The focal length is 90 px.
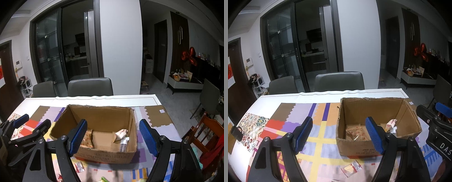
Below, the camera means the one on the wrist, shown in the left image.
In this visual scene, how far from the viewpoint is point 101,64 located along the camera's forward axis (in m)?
1.228

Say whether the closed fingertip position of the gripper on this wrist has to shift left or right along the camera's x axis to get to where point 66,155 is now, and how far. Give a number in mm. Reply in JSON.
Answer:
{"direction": "left", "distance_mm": 41}

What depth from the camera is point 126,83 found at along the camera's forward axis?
4.588 ft

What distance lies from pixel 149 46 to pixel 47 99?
379.2cm

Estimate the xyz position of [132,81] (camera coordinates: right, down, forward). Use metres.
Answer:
(0.308, -0.244, 1.376)

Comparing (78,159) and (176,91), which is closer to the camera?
(78,159)

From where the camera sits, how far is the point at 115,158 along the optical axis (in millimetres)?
175

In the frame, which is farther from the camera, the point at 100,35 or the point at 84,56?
the point at 84,56

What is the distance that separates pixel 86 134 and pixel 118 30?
1257 millimetres

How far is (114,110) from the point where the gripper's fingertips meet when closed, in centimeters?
14.9

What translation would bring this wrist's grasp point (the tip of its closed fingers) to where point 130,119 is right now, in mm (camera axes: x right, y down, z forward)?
(56, 42, 153)

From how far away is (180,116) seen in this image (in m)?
1.247

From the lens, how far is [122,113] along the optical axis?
0.282 meters

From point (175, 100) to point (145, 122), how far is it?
6.964 ft

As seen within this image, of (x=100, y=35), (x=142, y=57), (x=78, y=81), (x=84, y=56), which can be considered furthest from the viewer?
(x=84, y=56)

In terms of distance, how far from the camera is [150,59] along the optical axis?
293.0 cm

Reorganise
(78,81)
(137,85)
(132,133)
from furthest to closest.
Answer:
(137,85) > (78,81) > (132,133)

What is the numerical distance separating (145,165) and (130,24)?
142.5 cm

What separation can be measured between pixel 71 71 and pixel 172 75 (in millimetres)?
3580

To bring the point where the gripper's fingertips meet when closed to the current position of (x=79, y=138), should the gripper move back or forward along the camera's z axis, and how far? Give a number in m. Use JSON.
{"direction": "back", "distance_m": 0.042}

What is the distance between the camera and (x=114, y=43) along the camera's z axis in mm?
1057

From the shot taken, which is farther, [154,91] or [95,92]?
[154,91]

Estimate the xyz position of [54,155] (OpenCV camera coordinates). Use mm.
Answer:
(-254, 253, 239)

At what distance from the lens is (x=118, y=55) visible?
1157mm

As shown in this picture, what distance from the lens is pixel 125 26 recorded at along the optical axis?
90.3 centimetres

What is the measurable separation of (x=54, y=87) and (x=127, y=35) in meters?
1.670

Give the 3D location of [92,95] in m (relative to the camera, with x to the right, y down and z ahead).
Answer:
(-0.156, -0.010, 0.652)
